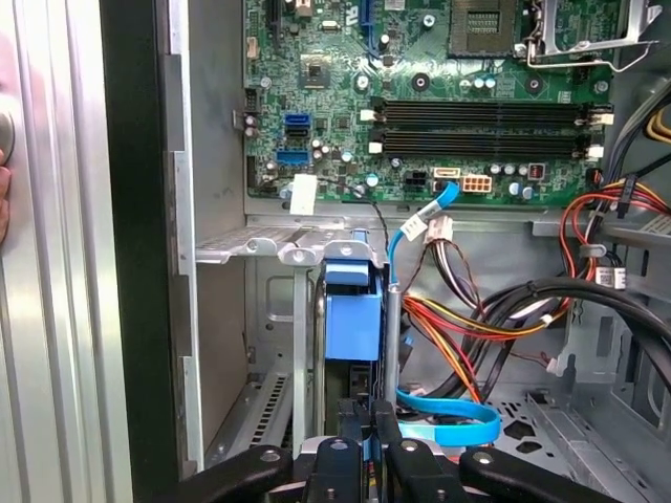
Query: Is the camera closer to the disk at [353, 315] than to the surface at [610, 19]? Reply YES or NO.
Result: YES
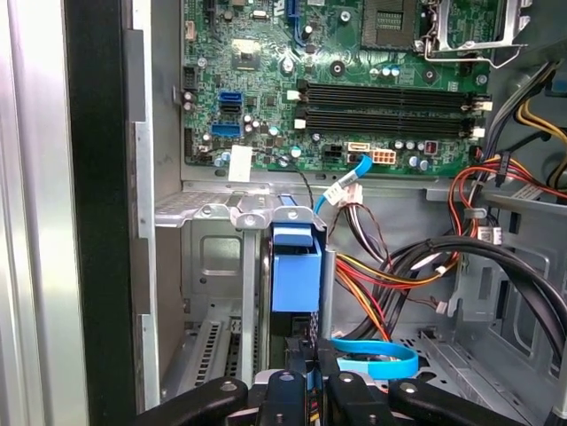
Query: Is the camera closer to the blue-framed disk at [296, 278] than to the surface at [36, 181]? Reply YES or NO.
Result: NO
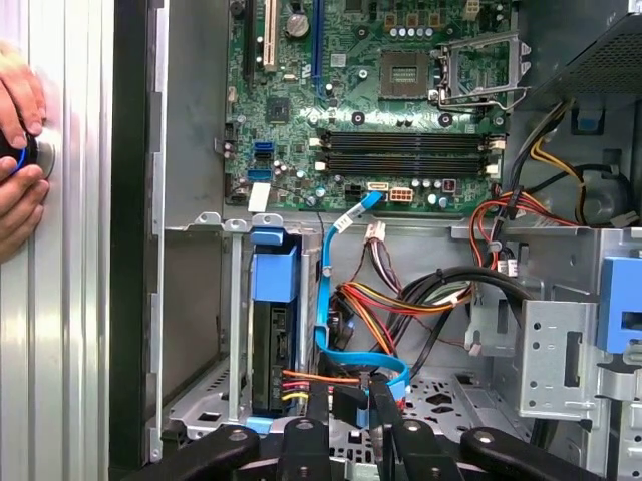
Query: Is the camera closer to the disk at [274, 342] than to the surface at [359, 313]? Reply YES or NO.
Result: YES
